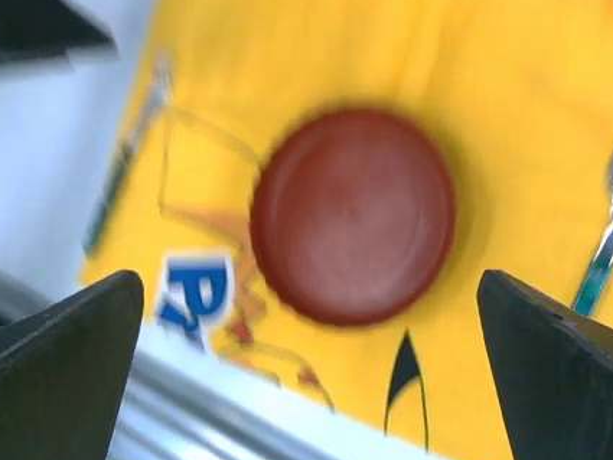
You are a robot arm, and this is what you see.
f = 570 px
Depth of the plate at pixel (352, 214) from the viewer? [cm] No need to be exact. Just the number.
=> 44
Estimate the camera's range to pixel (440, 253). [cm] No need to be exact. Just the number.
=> 40
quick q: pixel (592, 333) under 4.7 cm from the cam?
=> no
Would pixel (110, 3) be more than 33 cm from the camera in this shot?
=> yes
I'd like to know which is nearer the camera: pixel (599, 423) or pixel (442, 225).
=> pixel (599, 423)
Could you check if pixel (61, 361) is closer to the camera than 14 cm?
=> yes
